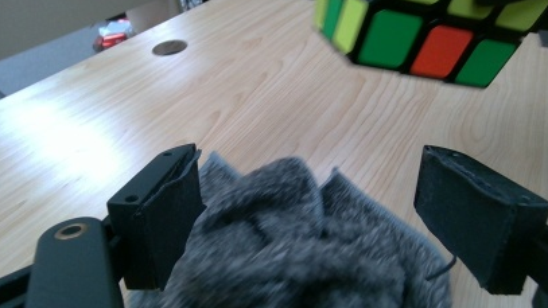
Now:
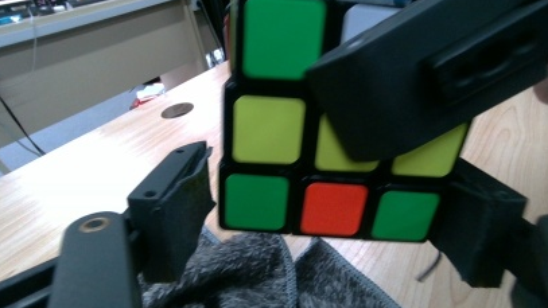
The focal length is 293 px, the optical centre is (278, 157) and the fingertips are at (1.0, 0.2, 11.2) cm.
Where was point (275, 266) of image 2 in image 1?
[304, 193]
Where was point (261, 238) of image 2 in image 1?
[291, 168]
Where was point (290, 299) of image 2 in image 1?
[318, 220]
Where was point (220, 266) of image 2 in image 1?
[259, 191]
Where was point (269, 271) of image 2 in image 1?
[300, 196]
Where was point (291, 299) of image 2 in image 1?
[320, 220]
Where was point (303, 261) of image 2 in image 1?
[325, 190]
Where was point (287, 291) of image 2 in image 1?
[315, 214]
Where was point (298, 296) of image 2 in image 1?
[324, 219]
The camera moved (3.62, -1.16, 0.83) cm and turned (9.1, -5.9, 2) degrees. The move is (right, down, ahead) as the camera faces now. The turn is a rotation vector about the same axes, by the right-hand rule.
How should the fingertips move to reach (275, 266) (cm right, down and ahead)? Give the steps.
In image 1: (304, 193)
Lens distortion: small
Without the rotation = (304, 193) rotated by (-9.1, 5.9, -2) degrees = (338, 241)
Shift in x = 338 − 275 = 63 px
Pixels from centre = 338 − 278 = 60 px
Depth = (focal length × move right − pixels from centre × move ahead) ÷ shift = (293 × 3.62 − 60 × 0.83) ÷ 63 = (1060.66 − 49.8) ÷ 63 = 1010.86 ÷ 63 = 16.0 cm
Right of the camera = (x − centre x) × depth ÷ focal length = (275 − 278) × 16.0 ÷ 293 = -0.2 cm
Down from the camera = (y − centre y) × depth ÷ focal length = (266 − 157) × 16.0 ÷ 293 = 6.0 cm
Offset = (right, down, depth) − fingertips = (-0.2, 6.0, 16.0) − (1.0, 0.2, 11.2) = (-1.2, 5.8, 4.8) cm
Between the fingers? no
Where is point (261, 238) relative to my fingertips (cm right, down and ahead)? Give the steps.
In image 1: (291, 168)
Lens distortion: small
Without the rotation = (291, 168) rotated by (-9.1, 5.9, -2) degrees = (323, 215)
Shift in x = 323 − 261 = 62 px
Pixels from centre = 323 − 278 = 45 px
Depth = (focal length × move right − pixels from centre × move ahead) ÷ shift = (293 × 3.62 − 45 × 0.83) ÷ 62 = (1060.66 − 37.35) ÷ 62 = 1023.31 ÷ 62 = 16.5 cm
Right of the camera = (x − centre x) × depth ÷ focal length = (261 − 278) × 16.5 ÷ 293 = -1.0 cm
Down from the camera = (y − centre y) × depth ÷ focal length = (238 − 157) × 16.5 ÷ 293 = 4.6 cm
Offset = (right, down, depth) − fingertips = (-1.0, 4.6, 16.5) − (1.0, 0.2, 11.2) = (-2.0, 4.4, 5.3) cm
Between the fingers? no
